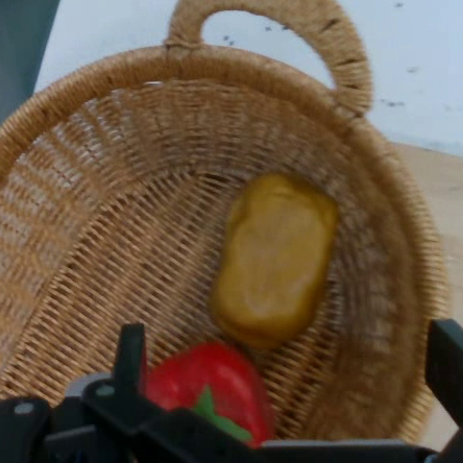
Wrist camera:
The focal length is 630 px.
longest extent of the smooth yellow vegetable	0.09 metres
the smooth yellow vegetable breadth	0.05 metres
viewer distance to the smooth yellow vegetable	0.31 metres
